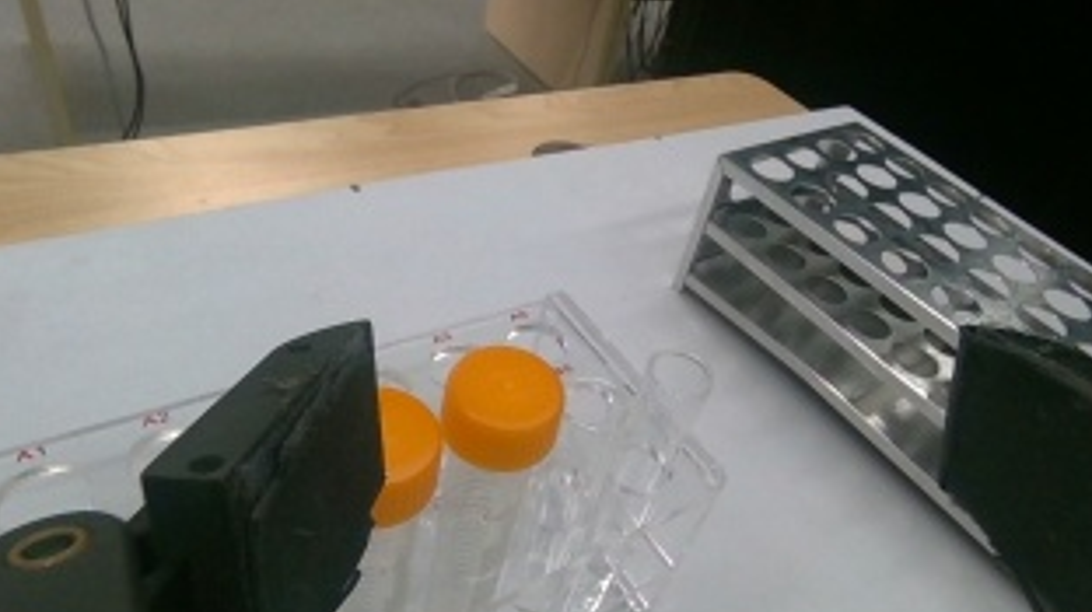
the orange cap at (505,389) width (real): 20mm
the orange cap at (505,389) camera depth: 131mm
